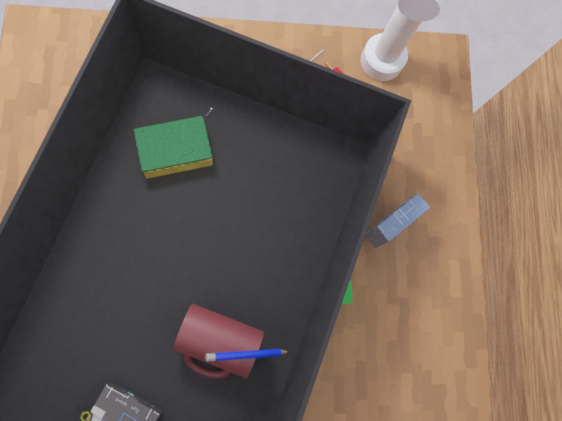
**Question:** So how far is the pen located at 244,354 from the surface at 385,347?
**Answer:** 9.2 inches

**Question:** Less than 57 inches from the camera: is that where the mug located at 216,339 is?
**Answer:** Yes

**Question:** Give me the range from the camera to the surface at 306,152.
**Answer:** 32.1 inches

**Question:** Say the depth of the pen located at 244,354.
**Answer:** 25.6 inches

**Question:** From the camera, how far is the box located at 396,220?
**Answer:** 28.9 inches

